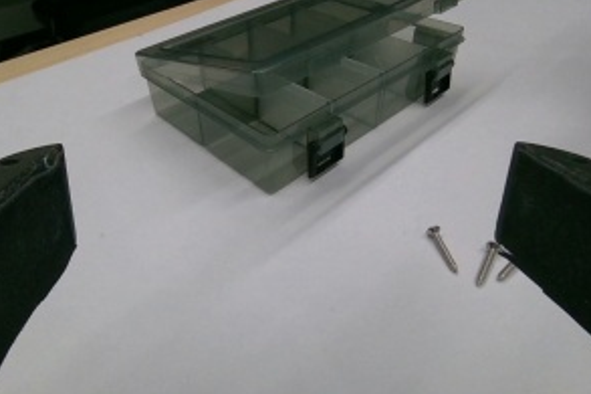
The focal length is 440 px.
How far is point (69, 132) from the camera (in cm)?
30.7
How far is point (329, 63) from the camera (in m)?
0.23
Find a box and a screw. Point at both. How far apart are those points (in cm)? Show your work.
Box: at (279, 81), depth ~ 20.6 cm
Screw: at (434, 229), depth ~ 21.1 cm
Offset across the image ~ 10.3 cm
Depth offset = 21.1 - 20.6 = 0.5 cm
Distance = sqrt(offset across the image**2 + depth offset**2) = sqrt(10.3**2 + 0.5**2) = 10.3 cm
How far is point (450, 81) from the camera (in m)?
0.34
